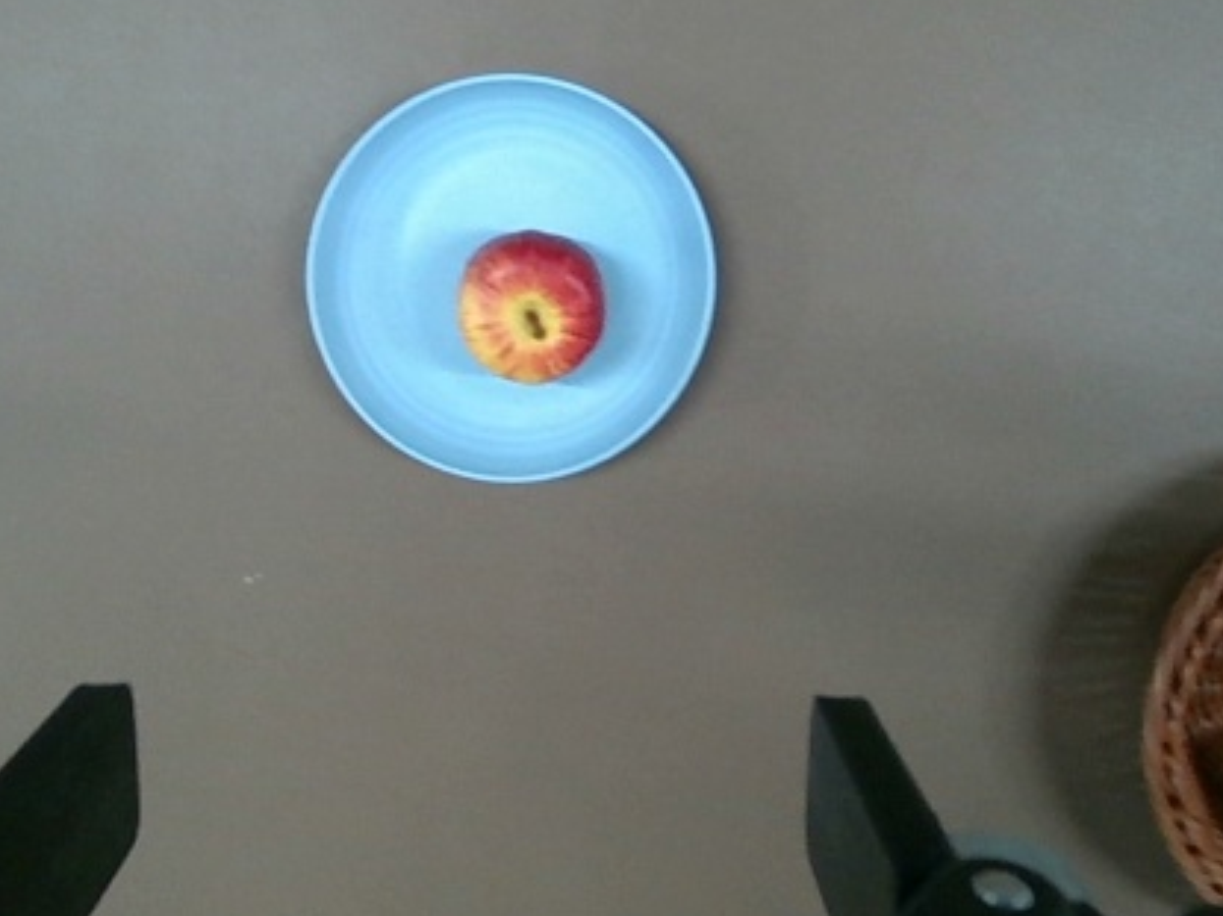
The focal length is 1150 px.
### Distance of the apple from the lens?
0.515 m

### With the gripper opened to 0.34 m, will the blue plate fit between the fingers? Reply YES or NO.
YES

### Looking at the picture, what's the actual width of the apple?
0.065 m

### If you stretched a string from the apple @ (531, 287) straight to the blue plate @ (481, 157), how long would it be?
0.089 m

